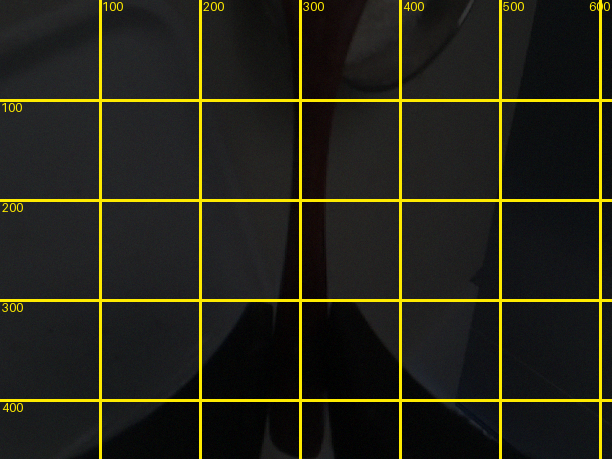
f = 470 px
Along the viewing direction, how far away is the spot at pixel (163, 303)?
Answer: around 11.0 inches
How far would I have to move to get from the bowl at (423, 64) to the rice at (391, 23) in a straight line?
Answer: around 1.1 inches
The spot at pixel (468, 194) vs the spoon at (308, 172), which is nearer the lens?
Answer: the spoon at (308, 172)
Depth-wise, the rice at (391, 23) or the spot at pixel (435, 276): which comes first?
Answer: the rice at (391, 23)
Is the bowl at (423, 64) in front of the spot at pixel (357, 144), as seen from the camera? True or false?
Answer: true
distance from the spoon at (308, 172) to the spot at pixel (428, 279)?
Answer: around 20.4 inches
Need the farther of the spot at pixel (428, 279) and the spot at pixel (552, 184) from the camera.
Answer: the spot at pixel (552, 184)
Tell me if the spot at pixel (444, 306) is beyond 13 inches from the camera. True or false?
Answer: true
